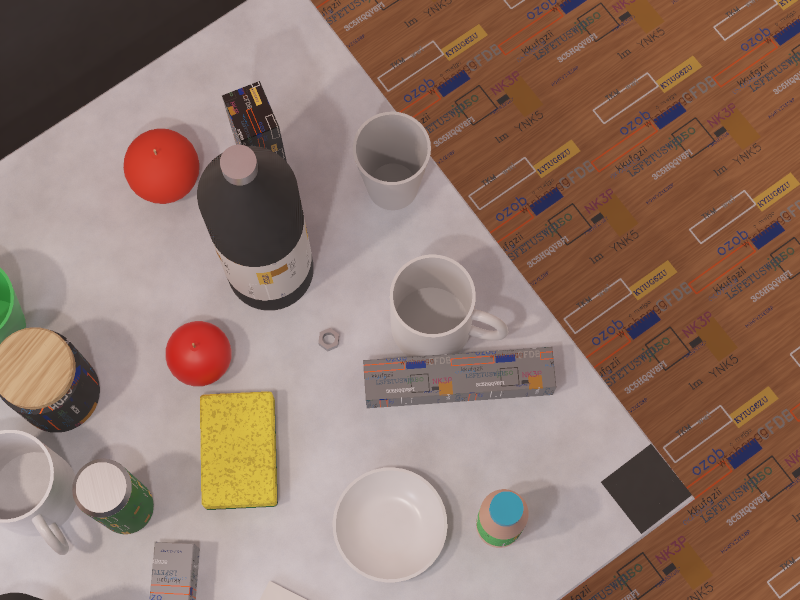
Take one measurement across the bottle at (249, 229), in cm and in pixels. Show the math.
Actual span ~ 8.6 cm
Edge pixels: (213, 244), (302, 209)
Span in the image = sqrt((302 - 213)**2 + (244 - 209)**2) = 96 px
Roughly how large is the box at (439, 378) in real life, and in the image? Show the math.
Actual span ~ 18.3 cm
Edge pixels: (365, 384), (554, 370)
Span in the image = sqrt((554 - 365)**2 + (384 - 370)**2) = 190 px
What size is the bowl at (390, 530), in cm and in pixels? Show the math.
Actual span ~ 10.7 cm
Edge pixels: (390, 468), (390, 581)
Span in the image = 581 - 468 = 113 px
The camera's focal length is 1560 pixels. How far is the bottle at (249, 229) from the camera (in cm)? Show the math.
Depth = focal length * actual span / span in the image = 1560 * 8.6 / 96 = 139.8 cm
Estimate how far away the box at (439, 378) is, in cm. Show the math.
Depth = focal length * actual span / span in the image = 1560 * 18.3 / 190 = 150.3 cm
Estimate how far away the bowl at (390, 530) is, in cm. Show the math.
Depth = focal length * actual span / span in the image = 1560 * 10.7 / 113 = 147.7 cm
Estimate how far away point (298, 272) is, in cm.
149.1
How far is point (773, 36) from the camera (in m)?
2.378
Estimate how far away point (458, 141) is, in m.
2.336
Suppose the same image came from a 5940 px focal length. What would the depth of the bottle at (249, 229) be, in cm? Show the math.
Depth = focal length * actual span / span in the image = 5940 * 8.6 / 96 = 532.1 cm
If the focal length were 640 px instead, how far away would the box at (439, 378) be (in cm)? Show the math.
Depth = focal length * actual span / span in the image = 640 * 18.3 / 190 = 61.6 cm
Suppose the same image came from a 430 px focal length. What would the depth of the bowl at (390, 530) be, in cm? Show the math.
Depth = focal length * actual span / span in the image = 430 * 10.7 / 113 = 40.7 cm
